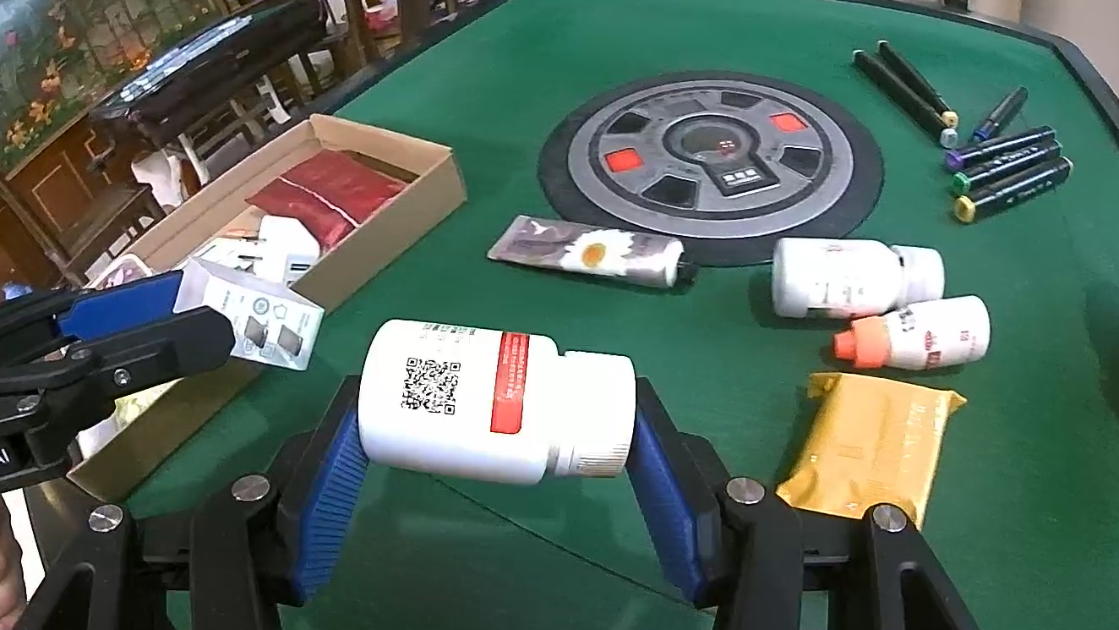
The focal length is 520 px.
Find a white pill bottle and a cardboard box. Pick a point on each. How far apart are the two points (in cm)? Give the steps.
White pill bottle: pixel (493, 399), depth ≈ 9.7 cm
Cardboard box: pixel (408, 221), depth ≈ 30.5 cm
Difference across the image ≈ 6.8 cm
Depth difference = 30.5 - 9.7 = 20.8 cm
Straight-line distance = sqrt(difference across the image^2 + depth difference^2) = sqrt(6.8^2 + 20.8^2) = 21.9 cm
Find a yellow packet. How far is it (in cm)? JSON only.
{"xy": [869, 446], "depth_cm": 12.7}
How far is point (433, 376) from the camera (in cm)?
10.0
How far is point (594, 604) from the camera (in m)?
0.142
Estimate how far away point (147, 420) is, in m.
0.211
